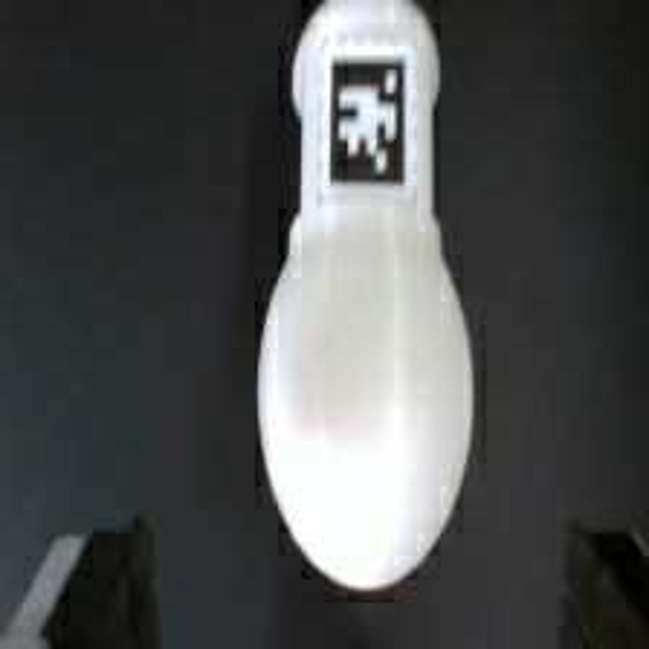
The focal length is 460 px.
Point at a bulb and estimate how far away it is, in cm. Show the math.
Location: (366, 398)
Opposite edges: (273, 295), (456, 295)
Size in the image = 456 - 273 = 183 px
True size ≈ 4.5 cm
Depth = focal length * true size / size in the image = 460 * 4.5 / 183 = 11.3 cm
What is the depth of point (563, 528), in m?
0.16
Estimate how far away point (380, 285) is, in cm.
10.7
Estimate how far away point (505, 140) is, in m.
0.16
